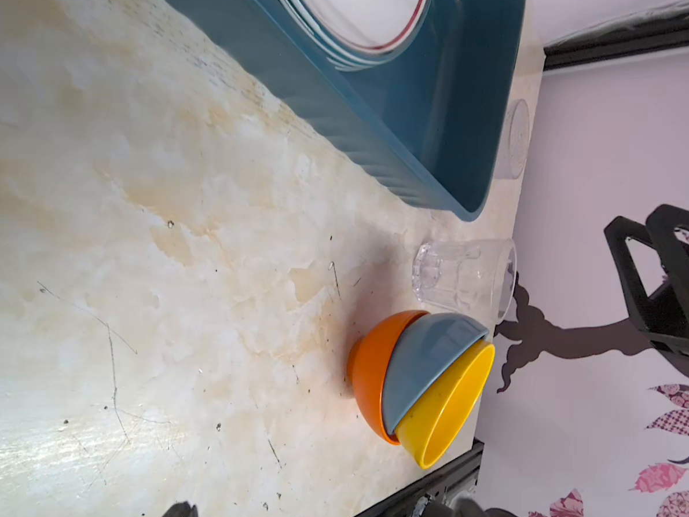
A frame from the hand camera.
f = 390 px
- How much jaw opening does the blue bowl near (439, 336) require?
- 1.6 in.
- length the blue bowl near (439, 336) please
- 3.5 in.
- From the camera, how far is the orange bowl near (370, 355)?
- 12.7 in.
